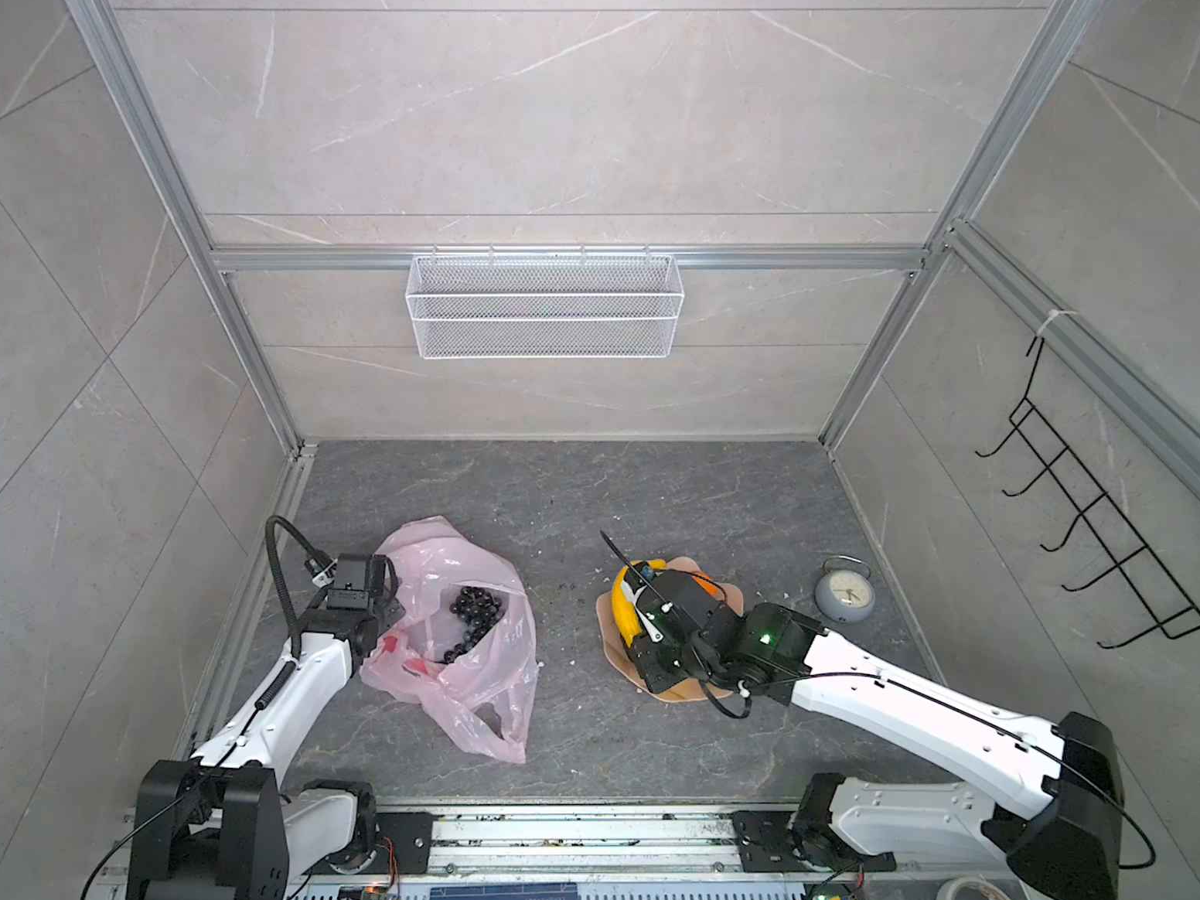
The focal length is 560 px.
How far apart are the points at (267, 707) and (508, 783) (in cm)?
44.1
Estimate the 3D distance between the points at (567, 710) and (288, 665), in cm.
46.9
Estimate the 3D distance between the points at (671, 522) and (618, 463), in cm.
17.5
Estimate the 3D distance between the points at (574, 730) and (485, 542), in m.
0.37
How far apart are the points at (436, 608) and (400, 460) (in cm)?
45.0
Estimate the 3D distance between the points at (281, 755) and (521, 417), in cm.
85.7
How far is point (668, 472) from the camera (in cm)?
117.3
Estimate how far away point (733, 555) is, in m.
1.05
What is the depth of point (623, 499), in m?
1.13
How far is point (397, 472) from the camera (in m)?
1.18
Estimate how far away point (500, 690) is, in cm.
81.5
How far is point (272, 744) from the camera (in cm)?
45.8
